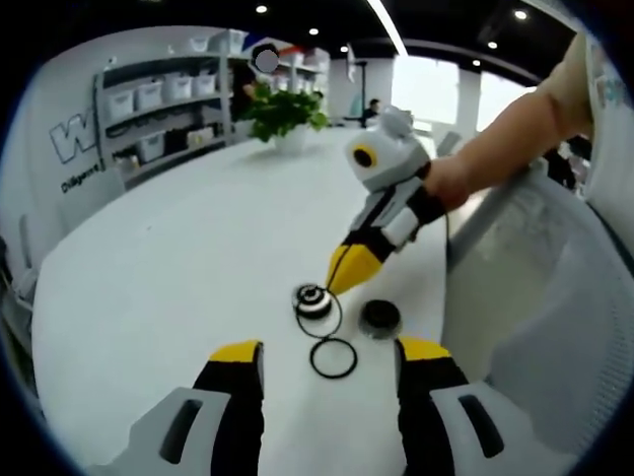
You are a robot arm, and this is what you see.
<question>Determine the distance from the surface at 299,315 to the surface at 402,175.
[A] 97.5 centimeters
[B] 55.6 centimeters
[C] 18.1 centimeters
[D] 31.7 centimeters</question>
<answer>C</answer>
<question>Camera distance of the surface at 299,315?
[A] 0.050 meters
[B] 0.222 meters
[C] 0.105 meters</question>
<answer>B</answer>
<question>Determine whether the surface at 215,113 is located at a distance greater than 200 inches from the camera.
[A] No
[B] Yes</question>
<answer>A</answer>
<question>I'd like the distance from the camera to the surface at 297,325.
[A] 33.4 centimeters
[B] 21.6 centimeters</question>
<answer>B</answer>
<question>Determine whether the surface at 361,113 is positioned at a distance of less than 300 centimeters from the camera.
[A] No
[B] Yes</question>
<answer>B</answer>
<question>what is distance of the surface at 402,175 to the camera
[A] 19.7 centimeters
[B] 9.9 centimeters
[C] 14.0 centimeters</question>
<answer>A</answer>
